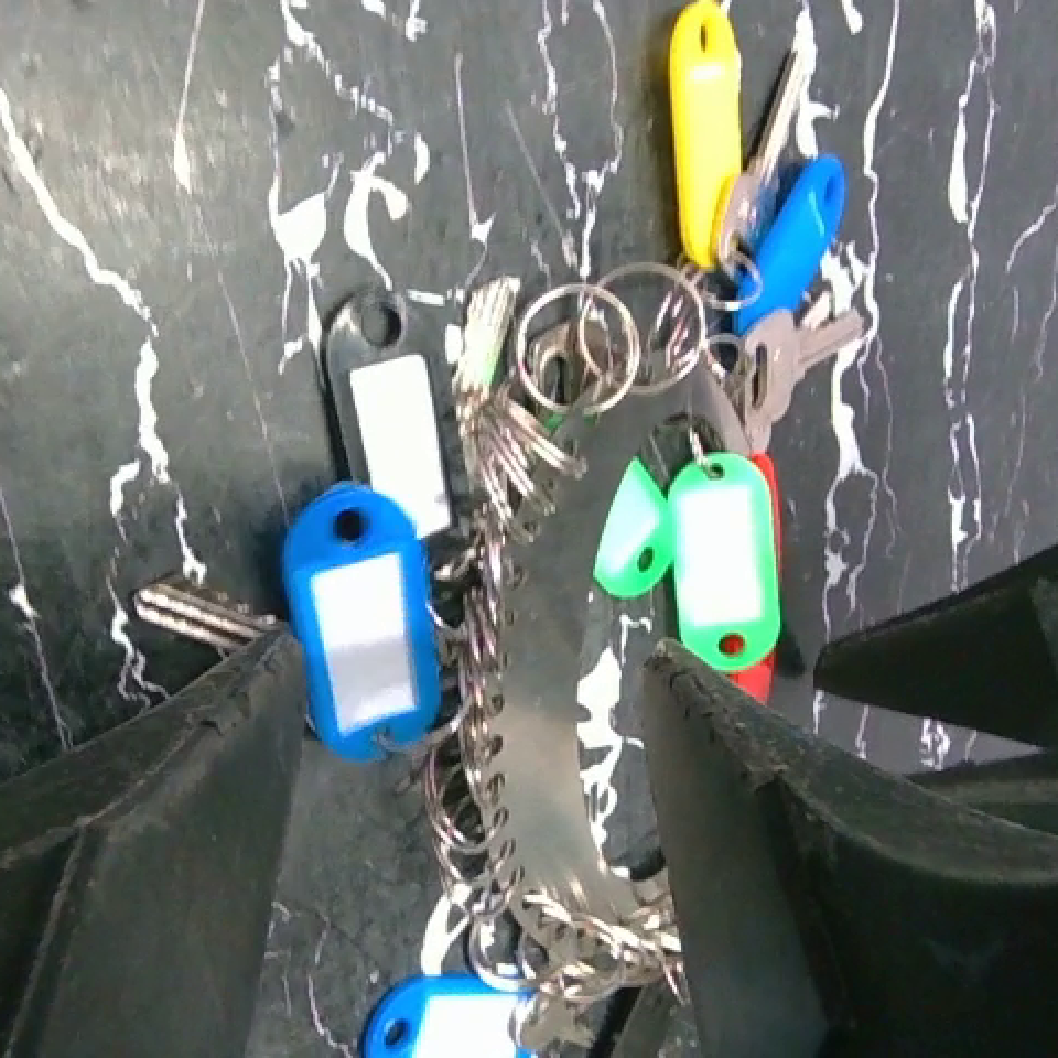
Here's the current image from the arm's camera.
Q: What's the small blue-tagged key at [353, 567]'s width (mm)?
A: 22
Q: What does the small blue-tagged key at [353, 567] measure lengthwise (mm)?
A: 46
Q: Say which is more distant from the camera: the blue tag at [794, 243] or the small blue-tagged key at [353, 567].
A: blue tag
Q: nearer the camera? the green-tagged key at [717, 490] or the shiny silver key at [186, 607]
A: shiny silver key
